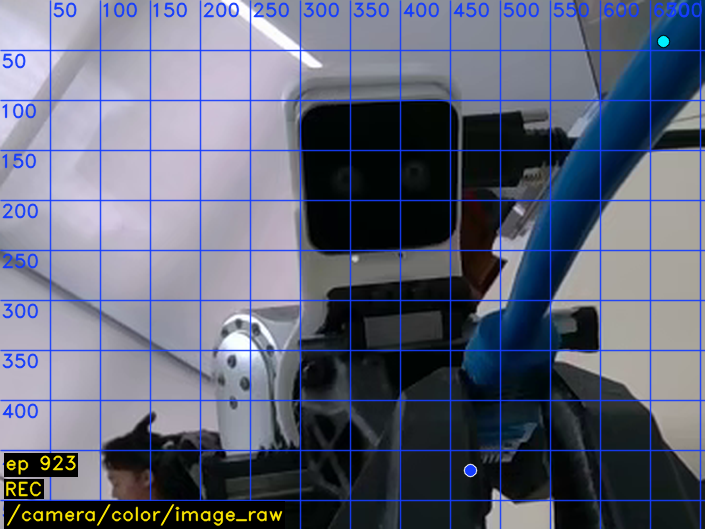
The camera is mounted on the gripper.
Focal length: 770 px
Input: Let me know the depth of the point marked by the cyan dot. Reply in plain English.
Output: 6.0 centimeters from the camera.
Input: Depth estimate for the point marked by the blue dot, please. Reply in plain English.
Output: Looks like 7.0 centimeters.
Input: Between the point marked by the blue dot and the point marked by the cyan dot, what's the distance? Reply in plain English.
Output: The distance is about 4.1 centimeters.
